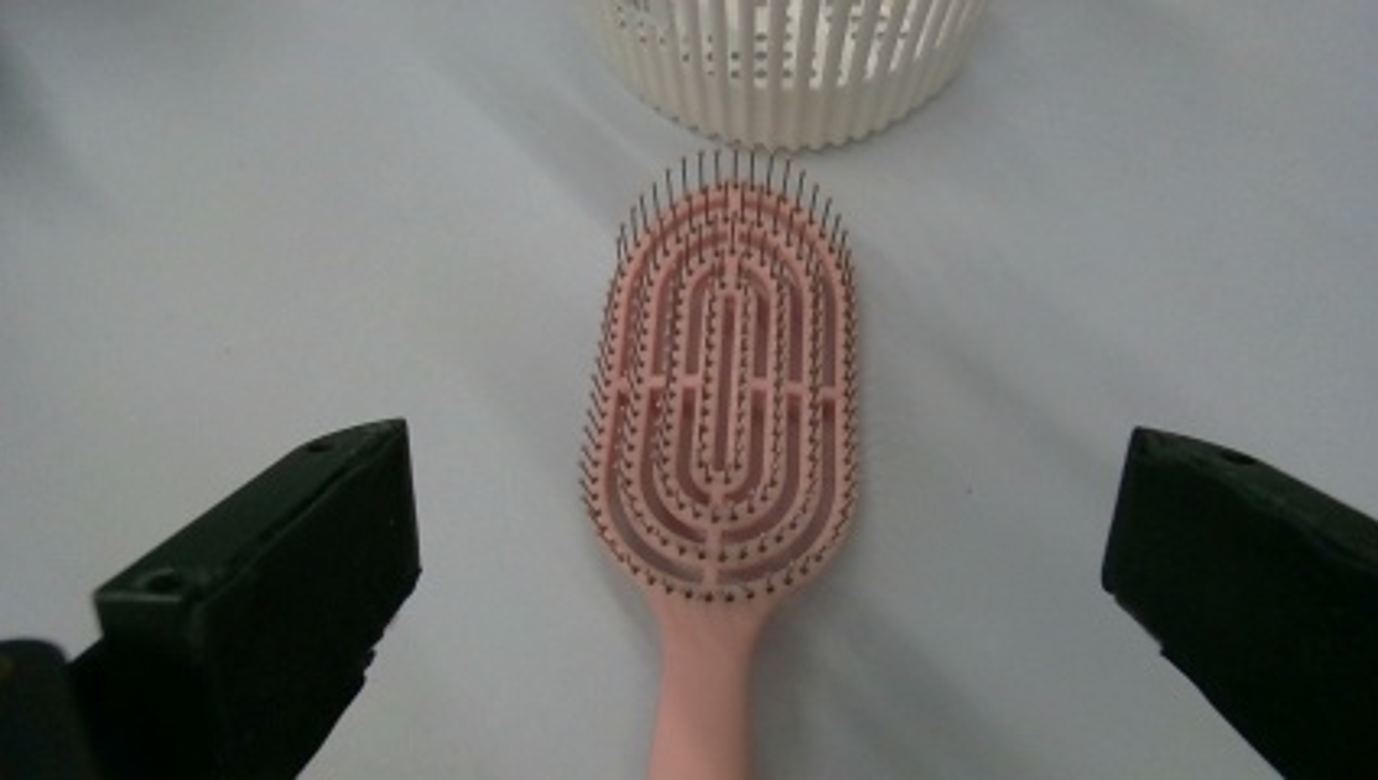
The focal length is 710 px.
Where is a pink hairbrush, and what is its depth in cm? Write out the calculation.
Pixel: (719, 453)
Edges: (583, 466), (856, 466)
Size in pixels = 856 - 583 = 273 px
True size ≈ 7.2 cm
Distance from the camera = focal length · true size / size in pixels = 710 · 7.2 / 273 = 18.7 cm
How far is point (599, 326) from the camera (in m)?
0.215
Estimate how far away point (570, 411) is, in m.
0.205
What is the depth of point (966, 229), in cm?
21.8
